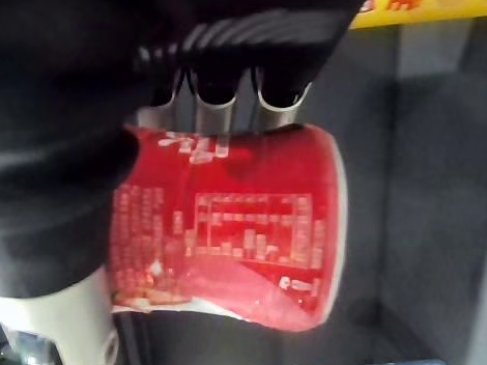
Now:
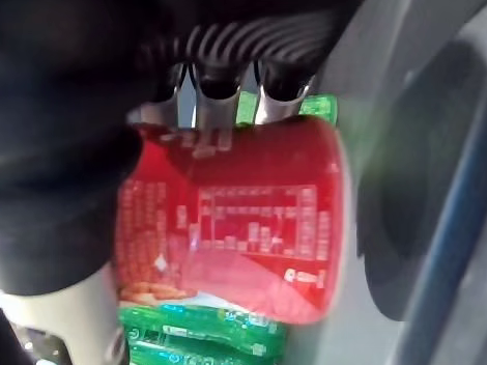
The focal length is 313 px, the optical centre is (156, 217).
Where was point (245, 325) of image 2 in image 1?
hidden
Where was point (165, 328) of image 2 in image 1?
hidden
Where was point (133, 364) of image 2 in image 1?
hidden
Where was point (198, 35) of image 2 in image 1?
on the gripper
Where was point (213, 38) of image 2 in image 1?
on the gripper
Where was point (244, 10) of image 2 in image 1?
on the gripper
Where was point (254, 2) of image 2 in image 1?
on the gripper
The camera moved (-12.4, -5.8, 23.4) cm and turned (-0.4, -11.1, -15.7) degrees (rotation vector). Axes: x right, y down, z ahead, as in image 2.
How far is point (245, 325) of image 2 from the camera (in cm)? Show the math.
In image 1: hidden, so can't triangulate
Estimated depth ~ 24.7 cm
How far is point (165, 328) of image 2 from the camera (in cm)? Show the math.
In image 1: hidden, so can't triangulate
Estimated depth ~ 29.2 cm
